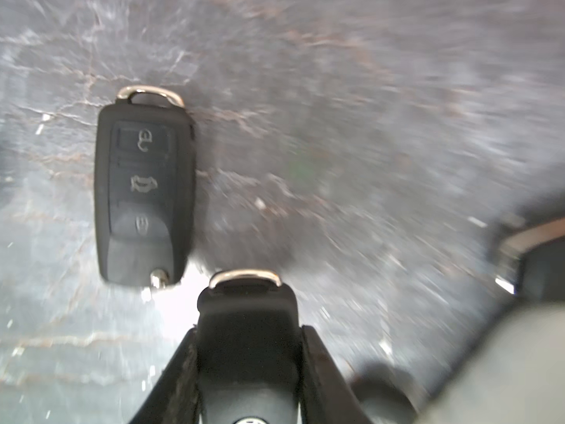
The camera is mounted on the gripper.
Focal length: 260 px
The black car key @ x=248, y=338 closer than 6 in to the lens? True or false? Answer "none" if you can't see it.
true

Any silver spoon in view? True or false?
false

